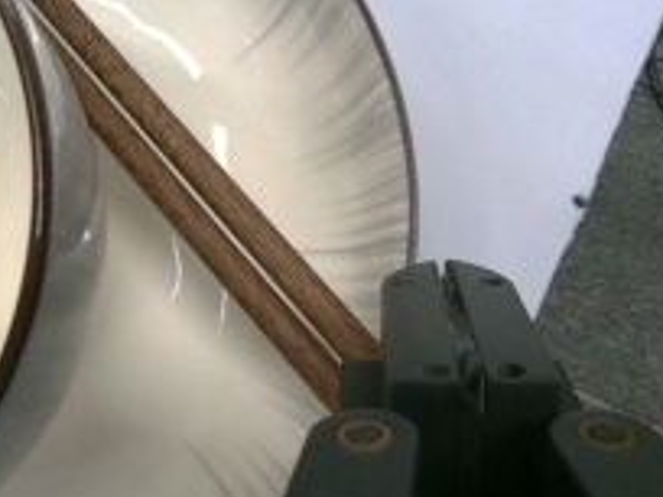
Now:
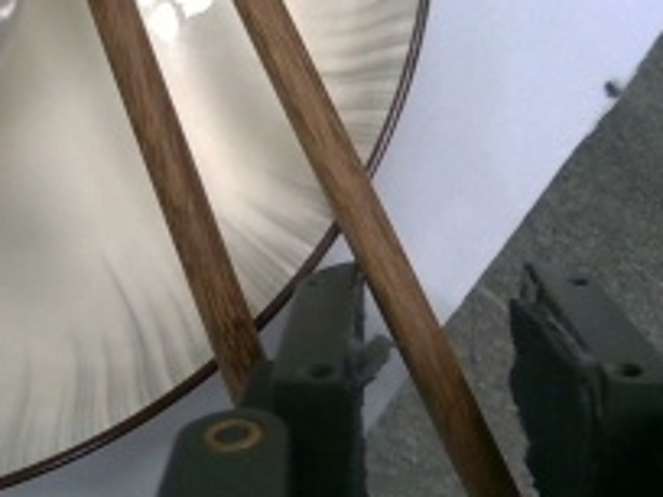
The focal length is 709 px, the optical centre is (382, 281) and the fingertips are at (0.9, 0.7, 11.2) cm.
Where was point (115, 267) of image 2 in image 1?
[200, 450]
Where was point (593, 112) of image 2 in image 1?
[568, 223]
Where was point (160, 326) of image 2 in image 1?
[251, 494]
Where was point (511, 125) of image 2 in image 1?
[503, 255]
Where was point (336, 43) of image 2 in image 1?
[344, 224]
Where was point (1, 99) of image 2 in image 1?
[106, 313]
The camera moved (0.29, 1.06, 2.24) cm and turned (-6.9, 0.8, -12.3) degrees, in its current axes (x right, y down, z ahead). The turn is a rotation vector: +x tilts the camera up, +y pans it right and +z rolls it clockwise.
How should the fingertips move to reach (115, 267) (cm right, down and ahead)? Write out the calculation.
Match in image 1: (200, 450)
Lens distortion: small
Corrected for the turn = (200, 450) rotated by (6.9, -0.8, 12.3) degrees = (170, 320)
Shift in x = 170 - 115 = 55 px
Pixels from centre = 170 - 382 = -212 px
Depth = (focal length × move right - pixels from centre × move ahead) / shift = (709 × 0.29 - (-212) × 2.24) / 55 = (205.61 - (-474.88)) / 55 = 680.49 / 55 = 12.4 cm
Right of the camera = (x - centre x) × depth / focal length = (115 - 382) × 12.4 / 709 = -4.7 cm
Down from the camera = (y - centre y) × depth / focal length = (267 - 281) × 12.4 / 709 = -0.2 cm
From the fingertips = (right, down, depth) - fingertips = (-4.7, -0.2, 12.4) - (0.9, 0.7, 11.2) = (-5.6, -0.9, 1.2) cm
If I closed now, would that point be between the fingertips? no
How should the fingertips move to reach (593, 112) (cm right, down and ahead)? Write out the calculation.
Match in image 1: (568, 223)
Lens distortion: small
Corrected for the turn = (568, 223) rotated by (6.9, -0.8, 12.3) degrees = (577, 178)
Shift in y = 178 - 112 = 66 px
Pixels from centre = 178 - 281 = -103 px
Depth = (focal length × move down - pixels from centre × move ahead) / shift = (709 × 1.06 - (-103) × 2.24) / 66 = (751.54 - (-230.72)) / 66 = 982.26 / 66 = 14.9 cm
Right of the camera = (x - centre x) × depth / focal length = (593 - 382) × 14.9 / 709 = 4.4 cm
Down from the camera = (y - centre y) × depth / focal length = (112 - 281) × 14.9 / 709 = -3.6 cm
From the fingertips = (right, down, depth) - fingertips = (4.4, -3.6, 14.9) - (0.9, 0.7, 11.2) = (3.5, -4.3, 3.7) cm
If I closed now, would that point be between the fingertips? no
